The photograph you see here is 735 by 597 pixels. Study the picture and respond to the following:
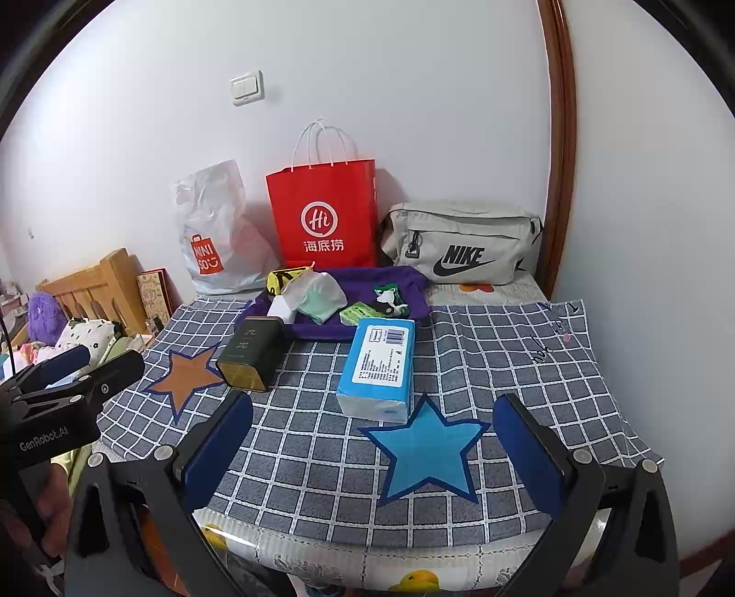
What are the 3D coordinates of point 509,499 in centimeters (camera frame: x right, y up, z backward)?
(15.7, -21.6, -24.7)

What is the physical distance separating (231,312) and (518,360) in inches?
23.56

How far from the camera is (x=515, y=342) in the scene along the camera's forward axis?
1.520 ft

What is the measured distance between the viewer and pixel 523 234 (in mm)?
579

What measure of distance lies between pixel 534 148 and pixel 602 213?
25.5cm

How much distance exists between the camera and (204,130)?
563 millimetres

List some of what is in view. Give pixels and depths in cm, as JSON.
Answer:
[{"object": "blue tissue pack", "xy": [378, 367], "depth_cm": 37.1}, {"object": "purple cloth bag", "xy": [359, 294], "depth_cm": 61.7}, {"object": "dark tea tin", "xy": [250, 353], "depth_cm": 39.6}]

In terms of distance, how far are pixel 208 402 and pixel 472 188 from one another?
74.8 centimetres

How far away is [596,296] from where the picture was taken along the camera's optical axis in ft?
1.65

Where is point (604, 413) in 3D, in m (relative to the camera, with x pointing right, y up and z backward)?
(0.354, -0.155, -0.306)

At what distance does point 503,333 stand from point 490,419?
0.20 metres

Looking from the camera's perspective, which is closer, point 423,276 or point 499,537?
point 499,537

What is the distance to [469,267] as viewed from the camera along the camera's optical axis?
0.60 meters

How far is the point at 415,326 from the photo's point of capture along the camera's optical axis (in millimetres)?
474

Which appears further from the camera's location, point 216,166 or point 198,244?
point 198,244

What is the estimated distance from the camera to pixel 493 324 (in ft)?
1.69

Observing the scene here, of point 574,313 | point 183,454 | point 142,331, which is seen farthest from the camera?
point 142,331

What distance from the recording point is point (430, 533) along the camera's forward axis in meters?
0.23
